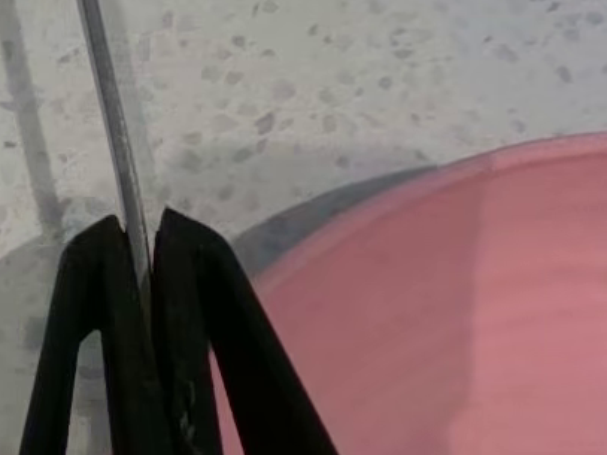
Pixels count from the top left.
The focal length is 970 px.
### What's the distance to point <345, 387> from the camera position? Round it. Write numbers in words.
fourteen centimetres

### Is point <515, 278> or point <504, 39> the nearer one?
point <515, 278>

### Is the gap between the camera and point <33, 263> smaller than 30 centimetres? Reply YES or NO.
YES

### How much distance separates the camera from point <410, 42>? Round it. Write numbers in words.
eighteen centimetres

